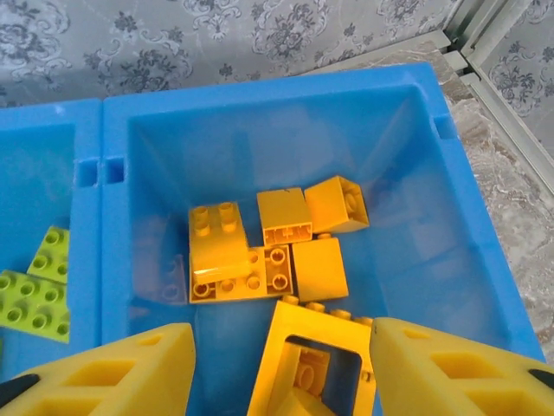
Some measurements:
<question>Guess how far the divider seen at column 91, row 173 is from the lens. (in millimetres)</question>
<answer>Its depth is about 136 mm.</answer>
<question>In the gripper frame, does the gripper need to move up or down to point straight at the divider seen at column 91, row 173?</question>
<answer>It's up in the gripper's frame.</answer>
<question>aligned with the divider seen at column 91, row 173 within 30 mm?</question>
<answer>No.</answer>
